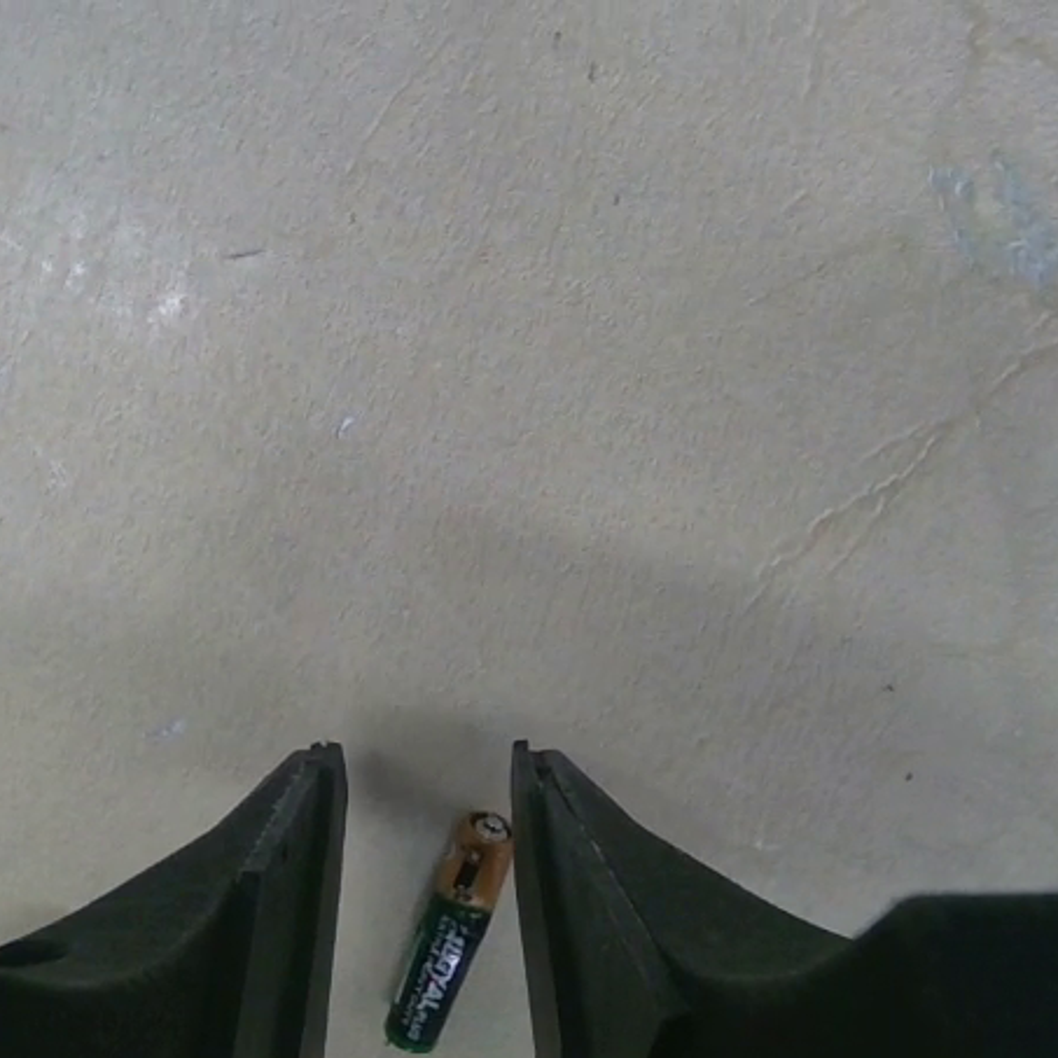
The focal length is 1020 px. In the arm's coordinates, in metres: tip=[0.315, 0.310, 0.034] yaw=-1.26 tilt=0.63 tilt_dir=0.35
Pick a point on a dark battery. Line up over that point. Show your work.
Dark battery: pixel (475, 869)
Spot straight below the gripper: (433, 713)
Gap right in the picture ≈ 0.007 m
Gap up in the picture ≈ -0.024 m
Picture right, in the arm's axes = (cos(yaw), sin(yaw)) = (cos(-1.26), sin(-1.26)) = (0.306, -0.952)
Picture up, in the arm's axes = (-sin(yaw), cos(yaw)) = (0.952, 0.306)
Move = gap right · picture right + gap up · picture up = 0.007 · (0.306, -0.952) + (-0.024) · (0.952, 0.306) = (-0.021, -0.014) m
Target = tip + move = (0.315, 0.310) + (-0.021, -0.014) = (0.294, 0.296) m
Distance to move = √((-0.021)² + (-0.014)²) = 0.025 m
Lined up before the move (within 0.02 m)? 0.025 ≥ 0.02, so no
